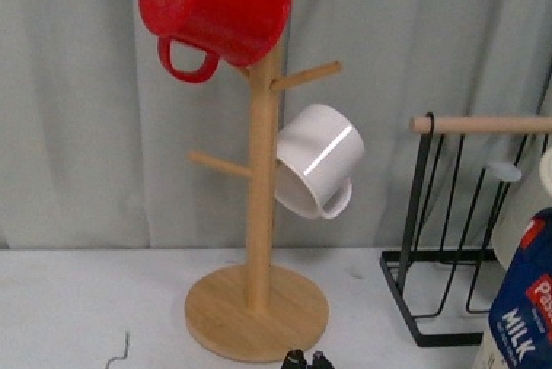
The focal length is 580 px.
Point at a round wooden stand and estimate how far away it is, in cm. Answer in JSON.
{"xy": [236, 333], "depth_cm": 48.0}
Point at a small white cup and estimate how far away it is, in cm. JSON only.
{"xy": [321, 148], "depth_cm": 45.0}
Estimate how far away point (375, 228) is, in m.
0.597
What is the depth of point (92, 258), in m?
0.594
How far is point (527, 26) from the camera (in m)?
0.475
